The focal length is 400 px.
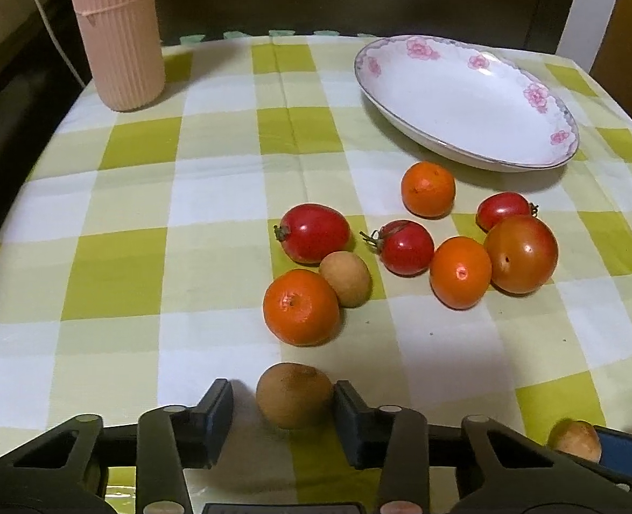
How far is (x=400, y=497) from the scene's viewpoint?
62 mm

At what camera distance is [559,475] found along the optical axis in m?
0.061

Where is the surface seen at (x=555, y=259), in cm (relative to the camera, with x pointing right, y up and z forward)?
(12.7, 0.2, 18.7)

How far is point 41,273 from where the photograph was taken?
187 millimetres

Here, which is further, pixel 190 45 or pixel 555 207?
pixel 190 45

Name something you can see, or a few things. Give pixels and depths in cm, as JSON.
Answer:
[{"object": "white flowered plate", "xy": [539, 96], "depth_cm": 29.6}, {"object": "brown longan", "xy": [294, 395], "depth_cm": 14.3}, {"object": "large tomato", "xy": [521, 254], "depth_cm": 18.5}, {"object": "tall pink ribbed cylinder", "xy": [115, 22], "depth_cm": 21.6}]

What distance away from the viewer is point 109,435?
84 millimetres

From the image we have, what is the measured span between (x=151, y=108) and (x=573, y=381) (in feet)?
1.121

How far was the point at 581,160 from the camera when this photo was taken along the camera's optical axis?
0.954 feet

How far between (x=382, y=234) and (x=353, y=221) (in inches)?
1.25

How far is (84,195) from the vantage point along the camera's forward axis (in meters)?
0.225

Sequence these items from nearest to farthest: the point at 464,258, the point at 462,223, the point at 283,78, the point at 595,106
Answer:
the point at 464,258 < the point at 462,223 < the point at 283,78 < the point at 595,106

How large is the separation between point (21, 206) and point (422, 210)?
0.256 meters

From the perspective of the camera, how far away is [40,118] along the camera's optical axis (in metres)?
0.272

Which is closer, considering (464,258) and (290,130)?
(464,258)

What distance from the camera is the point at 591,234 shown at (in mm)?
242

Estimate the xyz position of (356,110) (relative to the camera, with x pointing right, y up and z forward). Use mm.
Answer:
(32, 113, 295)

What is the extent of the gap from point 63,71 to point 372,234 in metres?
0.324
